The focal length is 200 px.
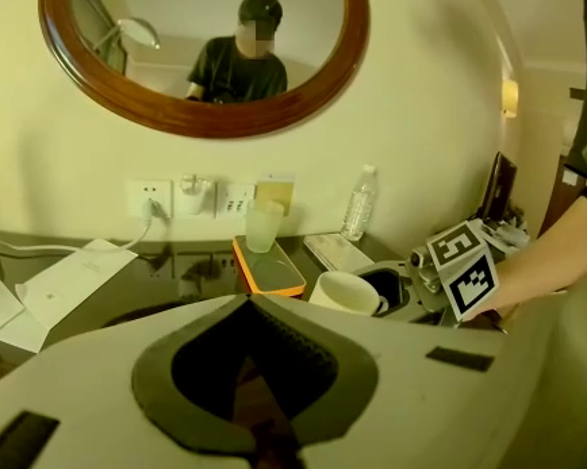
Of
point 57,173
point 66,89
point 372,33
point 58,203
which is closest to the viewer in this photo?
point 66,89

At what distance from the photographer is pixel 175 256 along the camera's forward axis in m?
0.379

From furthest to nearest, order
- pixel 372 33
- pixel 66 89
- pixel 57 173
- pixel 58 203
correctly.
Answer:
pixel 372 33 > pixel 58 203 > pixel 57 173 > pixel 66 89

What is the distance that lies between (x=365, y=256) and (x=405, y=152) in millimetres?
441

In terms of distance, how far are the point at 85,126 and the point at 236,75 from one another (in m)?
0.324

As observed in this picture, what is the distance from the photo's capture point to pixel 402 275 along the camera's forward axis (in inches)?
10.90

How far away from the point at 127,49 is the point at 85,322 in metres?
0.473

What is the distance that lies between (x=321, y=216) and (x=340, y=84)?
362mm

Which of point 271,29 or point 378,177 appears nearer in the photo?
point 271,29

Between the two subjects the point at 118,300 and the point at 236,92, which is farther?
the point at 236,92

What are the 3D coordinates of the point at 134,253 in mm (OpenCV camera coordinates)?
(-311, 52, 337)

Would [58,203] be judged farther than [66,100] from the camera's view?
Yes

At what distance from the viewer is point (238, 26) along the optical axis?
0.272m

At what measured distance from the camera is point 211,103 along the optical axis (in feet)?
1.038

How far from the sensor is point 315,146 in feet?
1.622

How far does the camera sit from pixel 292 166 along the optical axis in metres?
0.489

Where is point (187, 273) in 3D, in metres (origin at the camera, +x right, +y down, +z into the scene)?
(-0.190, 0.079, 0.347)

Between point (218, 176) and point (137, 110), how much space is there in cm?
21.4

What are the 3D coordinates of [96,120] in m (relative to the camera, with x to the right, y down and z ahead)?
(-0.366, -0.202, 0.233)

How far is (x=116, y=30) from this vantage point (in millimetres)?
166

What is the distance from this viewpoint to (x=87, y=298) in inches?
8.53

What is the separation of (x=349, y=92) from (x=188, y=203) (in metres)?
0.495

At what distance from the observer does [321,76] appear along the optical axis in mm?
392
